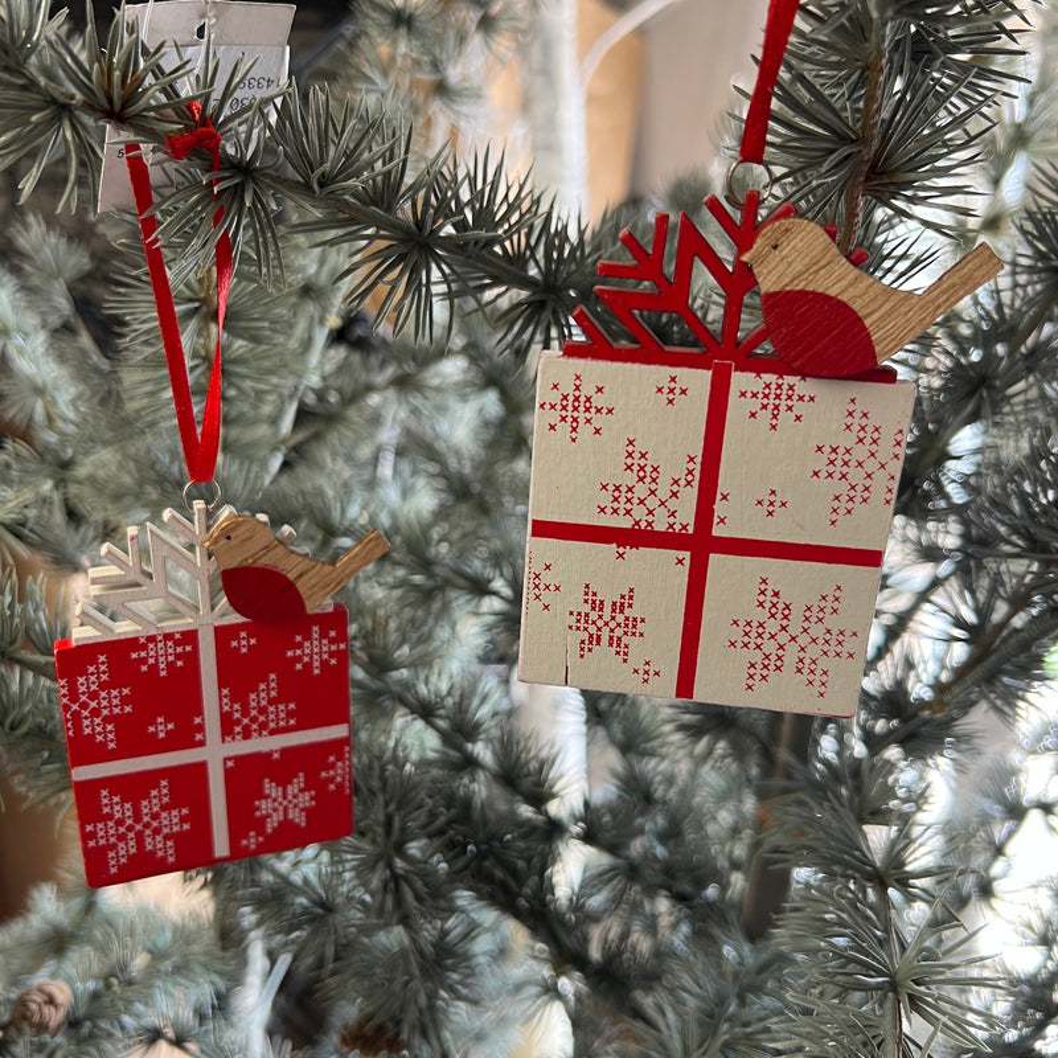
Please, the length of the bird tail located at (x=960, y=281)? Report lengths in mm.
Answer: 18
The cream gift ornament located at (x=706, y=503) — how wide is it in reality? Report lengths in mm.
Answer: 78
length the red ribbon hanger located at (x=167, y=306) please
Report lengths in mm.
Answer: 83
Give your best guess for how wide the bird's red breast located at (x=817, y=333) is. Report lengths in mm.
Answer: 16
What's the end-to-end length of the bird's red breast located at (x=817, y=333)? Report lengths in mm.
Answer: 27
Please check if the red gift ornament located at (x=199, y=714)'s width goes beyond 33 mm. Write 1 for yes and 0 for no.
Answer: 1
